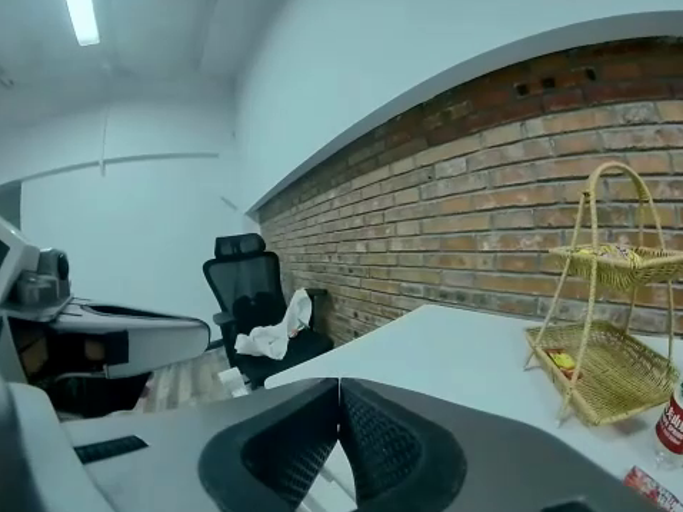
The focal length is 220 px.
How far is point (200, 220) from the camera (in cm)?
197.0
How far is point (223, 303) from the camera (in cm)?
123.3
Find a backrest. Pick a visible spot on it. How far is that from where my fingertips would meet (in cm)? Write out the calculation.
Where the fingertips would meet: pixel (327, 378), depth ≈ 10.7 cm
Backrest: pixel (243, 271), depth ≈ 135.4 cm
Ahead = object depth - fingertip depth = 135.4 - 10.7 = 124.7 cm
Right of the fingertips ≈ -62.7 cm
Down from the fingertips ≈ -8.5 cm
Straight-line distance = √(ahead² + right² + down²) = √(124.7² + (-62.7)² + (-8.5)²) = 139.8 cm
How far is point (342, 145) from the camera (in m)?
0.870
